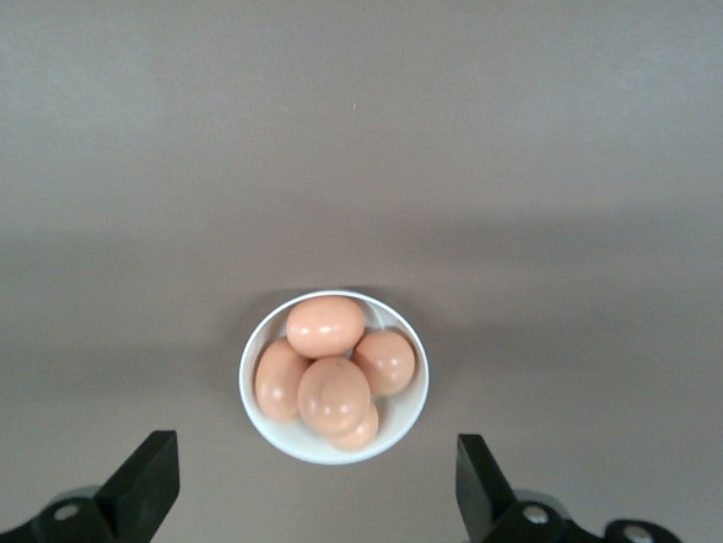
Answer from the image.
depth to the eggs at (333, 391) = 0.263 m.
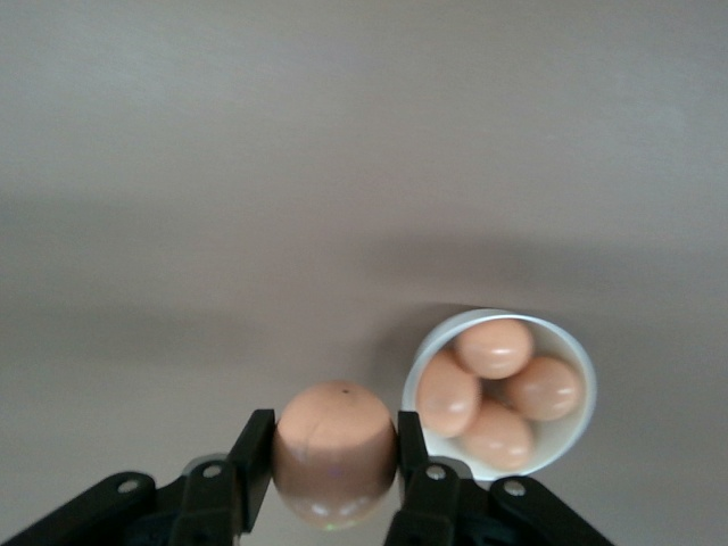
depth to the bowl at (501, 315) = 0.272 m.
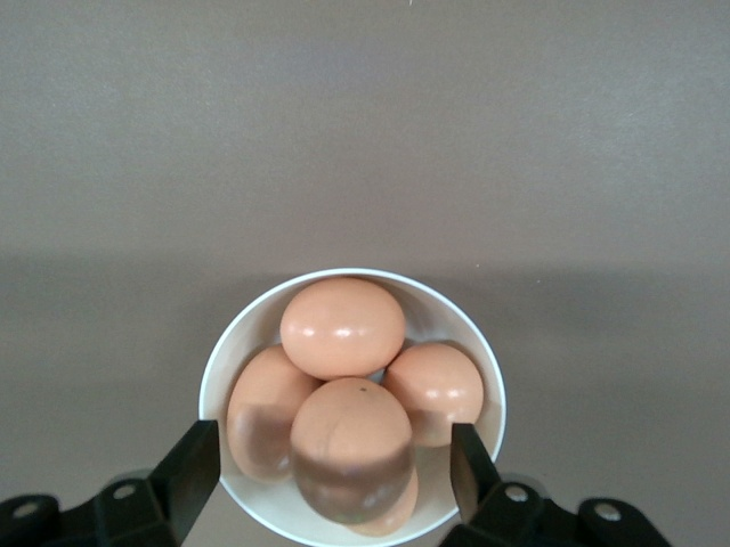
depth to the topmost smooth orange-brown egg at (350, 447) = 0.143 m.
